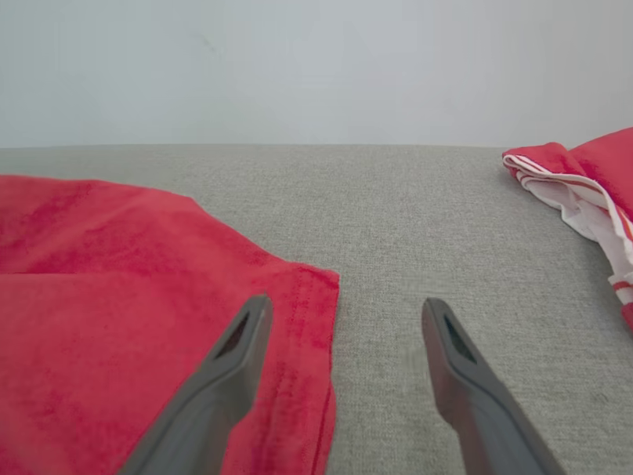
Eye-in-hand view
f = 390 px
Need depth of the point at (500, 447) from the camera. A rough figure will do. Use a full sentence. In camera coordinates, the point at (500, 447) has a depth of 6 cm.
Estimate the distance between the camera and the point at (220, 389). A rough figure will do. Use a full sentence. The distance between the camera and the point at (220, 389) comes out to 7 cm.
camera to the point at (512, 32) distance pls
A rough figure will do. Use a full sentence. The depth of the point at (512, 32) is 50 cm.
What's the camera's distance to the point at (309, 92)? A rough figure will do. Use a full sentence. The point at (309, 92) appears at a camera distance of 58 cm.
Find the distance between the point at (629, 8) and the camera. A rough figure will do. Use a full sentence. The camera is separated from the point at (629, 8) by 46 cm.
How do the point at (276, 395) and the point at (139, 9) compare, which is closer to the camera? Use a full sentence. Comparing the point at (276, 395) with the point at (139, 9), the nearer to the camera is the point at (276, 395).
What's the 3D distance the point at (309, 92) to the point at (139, 9)? A rough figure will do. Use a full sentence. The straight-line distance between the point at (309, 92) and the point at (139, 9) is 25 cm.
